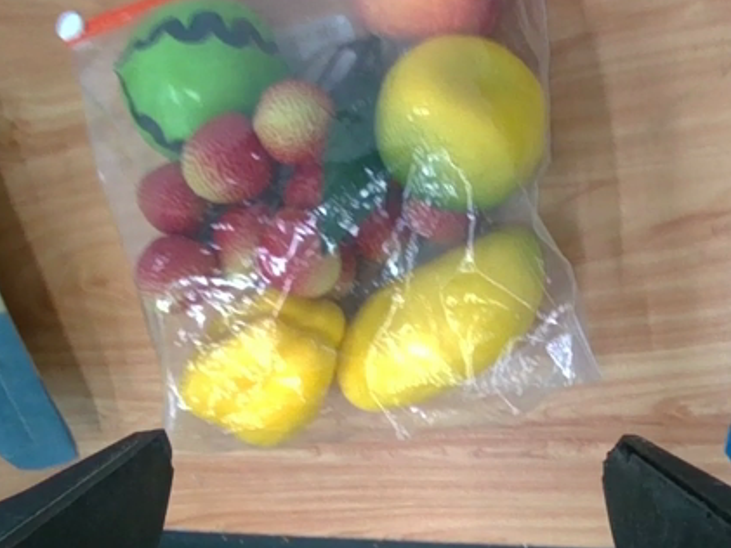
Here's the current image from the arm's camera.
[INFO] true distance the yellow fruit at (438,326) to the bag at (320,94): 11.6 cm
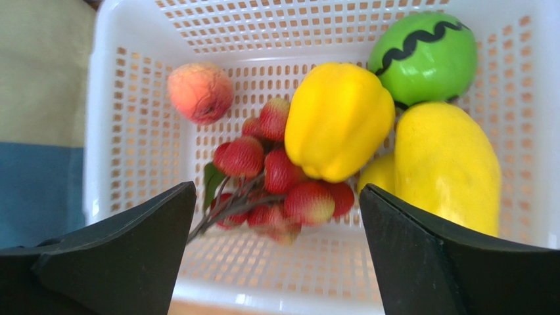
[INFO] true distance the glossy yellow fruit at (447,177) to the glossy yellow pepper at (341,117): 7.5 cm
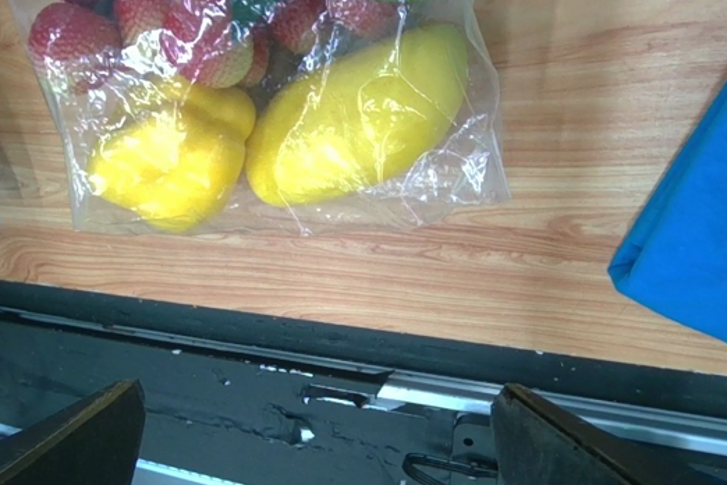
[INFO] true distance the yellow fruit at (354,120) to the bag at (268,106): 4.0 cm
